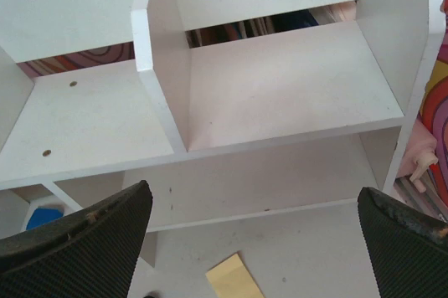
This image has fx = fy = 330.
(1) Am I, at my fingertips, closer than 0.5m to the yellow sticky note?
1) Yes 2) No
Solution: 1)
